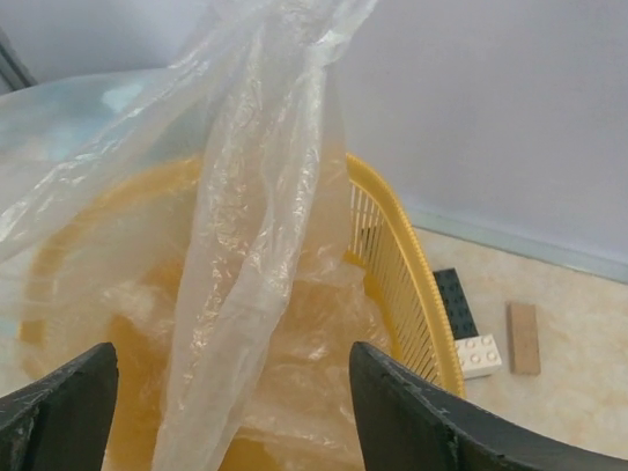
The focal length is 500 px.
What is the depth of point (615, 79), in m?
0.398
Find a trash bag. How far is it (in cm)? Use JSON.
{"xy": [117, 208], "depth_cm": 35.5}
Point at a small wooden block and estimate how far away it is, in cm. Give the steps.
Location: (522, 321)
Endpoints: (522, 304), (525, 374)
Apparent span = √((525 - 522)² + (374 - 304)²) = 70 px
Actual span ≈ 7.7 cm
Depth = focal length × actual span / apparent span = 500 × 7.7 / 70 = 55.0 cm
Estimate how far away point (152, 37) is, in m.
0.578
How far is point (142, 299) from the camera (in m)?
0.406
